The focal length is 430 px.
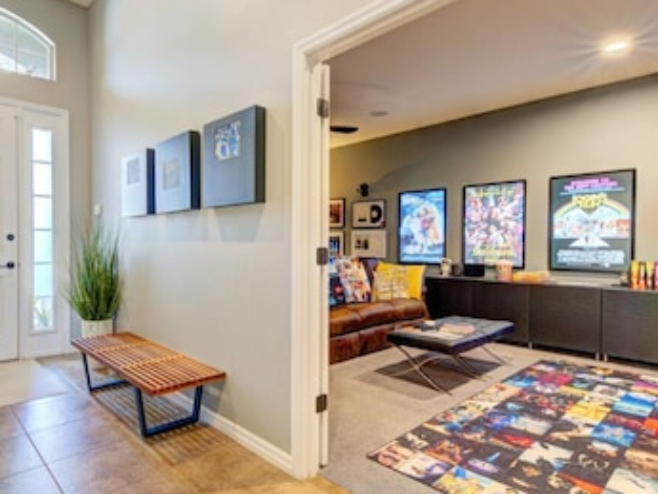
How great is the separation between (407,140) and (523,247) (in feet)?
6.70

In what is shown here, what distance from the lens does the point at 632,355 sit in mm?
4174

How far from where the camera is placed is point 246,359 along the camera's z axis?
231 centimetres

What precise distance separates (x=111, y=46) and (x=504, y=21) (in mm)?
3092

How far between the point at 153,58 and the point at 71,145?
1530mm

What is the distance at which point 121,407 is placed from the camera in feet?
8.82

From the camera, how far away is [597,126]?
15.1ft

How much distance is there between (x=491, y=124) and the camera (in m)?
5.30

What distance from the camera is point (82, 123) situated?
3912 mm

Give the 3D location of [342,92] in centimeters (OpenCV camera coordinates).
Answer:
(7, -155, 434)

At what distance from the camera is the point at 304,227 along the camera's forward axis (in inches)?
78.5

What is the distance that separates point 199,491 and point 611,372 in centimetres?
351

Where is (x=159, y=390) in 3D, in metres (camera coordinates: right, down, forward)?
(-0.90, 0.73, 2.13)

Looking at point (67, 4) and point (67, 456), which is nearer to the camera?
point (67, 456)

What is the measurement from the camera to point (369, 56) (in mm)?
3458

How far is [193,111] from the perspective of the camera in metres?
2.63

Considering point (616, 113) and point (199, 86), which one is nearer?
point (199, 86)

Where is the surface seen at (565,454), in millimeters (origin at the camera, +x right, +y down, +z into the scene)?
(1167, 1060, 2448)

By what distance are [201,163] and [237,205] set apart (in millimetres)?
485

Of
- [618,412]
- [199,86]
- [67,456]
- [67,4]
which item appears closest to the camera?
[67,456]

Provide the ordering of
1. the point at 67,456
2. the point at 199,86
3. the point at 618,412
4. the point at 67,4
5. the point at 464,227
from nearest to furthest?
1. the point at 67,456
2. the point at 199,86
3. the point at 618,412
4. the point at 67,4
5. the point at 464,227

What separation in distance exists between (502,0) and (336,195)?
4341 mm

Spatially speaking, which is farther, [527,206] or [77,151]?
[527,206]
